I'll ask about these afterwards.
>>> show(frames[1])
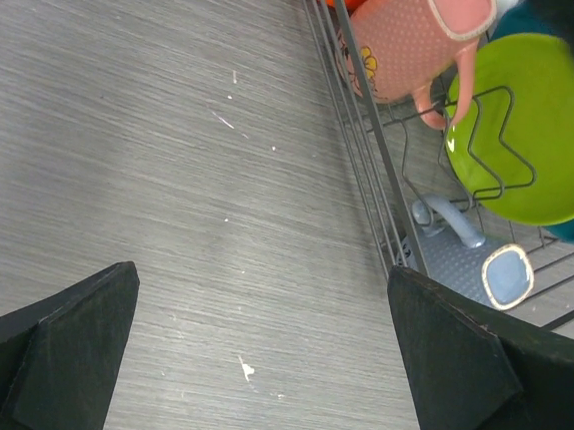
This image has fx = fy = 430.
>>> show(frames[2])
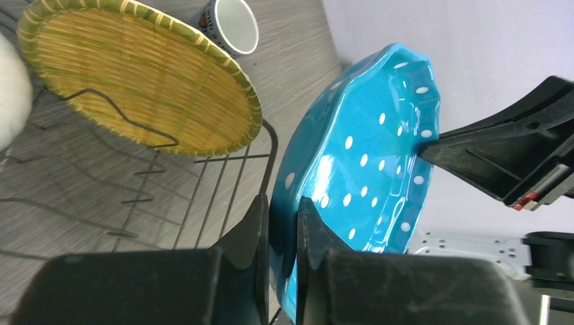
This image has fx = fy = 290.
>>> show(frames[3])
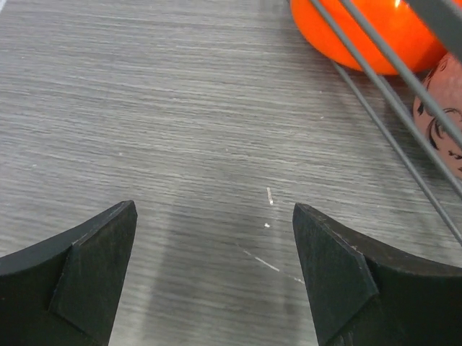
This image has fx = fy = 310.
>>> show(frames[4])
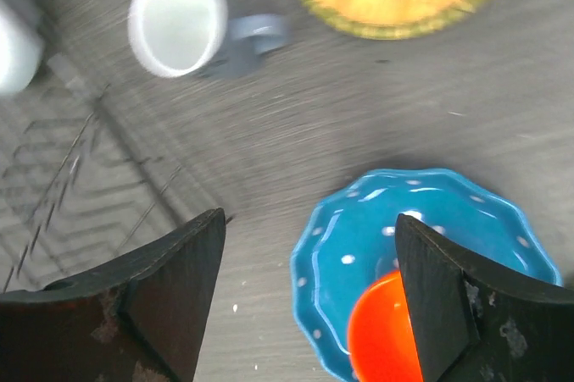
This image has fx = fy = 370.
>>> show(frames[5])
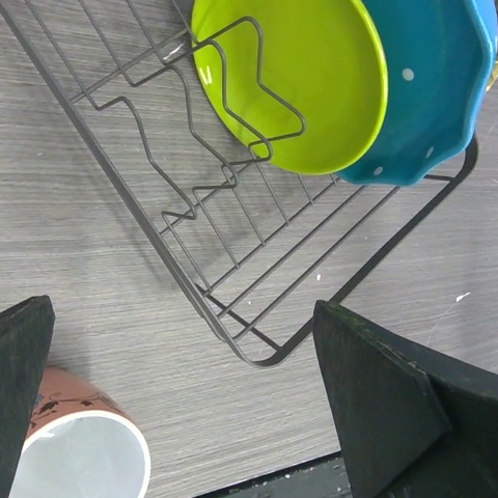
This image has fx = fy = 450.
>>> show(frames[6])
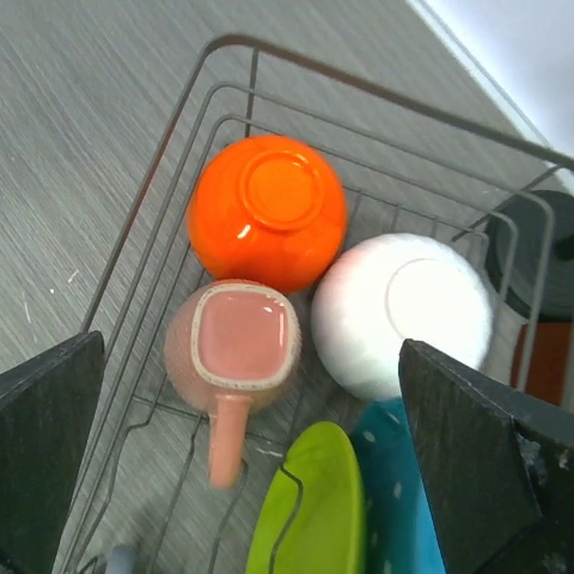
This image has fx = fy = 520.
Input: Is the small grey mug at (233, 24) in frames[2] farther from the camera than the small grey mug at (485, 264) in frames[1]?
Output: yes
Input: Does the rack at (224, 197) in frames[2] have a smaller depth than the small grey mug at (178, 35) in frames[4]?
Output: no
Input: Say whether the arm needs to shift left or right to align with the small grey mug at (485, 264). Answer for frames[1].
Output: right
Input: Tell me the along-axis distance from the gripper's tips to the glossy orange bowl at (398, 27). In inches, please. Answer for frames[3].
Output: 2.9 in
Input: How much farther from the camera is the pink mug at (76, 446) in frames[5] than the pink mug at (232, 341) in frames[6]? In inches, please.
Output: 2.0 in
